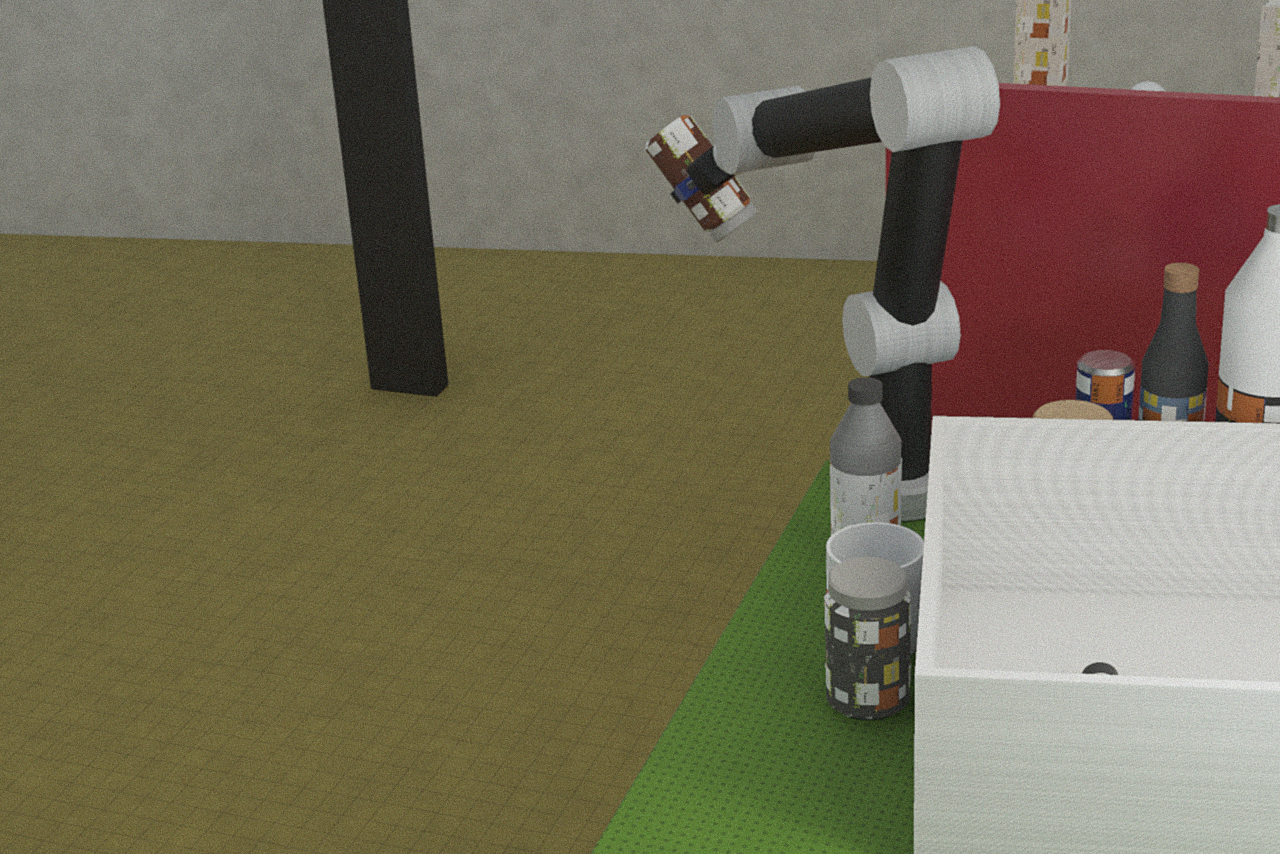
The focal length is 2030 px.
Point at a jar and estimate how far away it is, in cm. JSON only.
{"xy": [867, 638], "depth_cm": 159.4}
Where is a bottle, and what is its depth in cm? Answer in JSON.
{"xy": [865, 461], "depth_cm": 177.2}
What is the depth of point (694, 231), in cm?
483.9
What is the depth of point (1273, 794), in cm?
138.5
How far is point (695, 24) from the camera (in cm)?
461.0
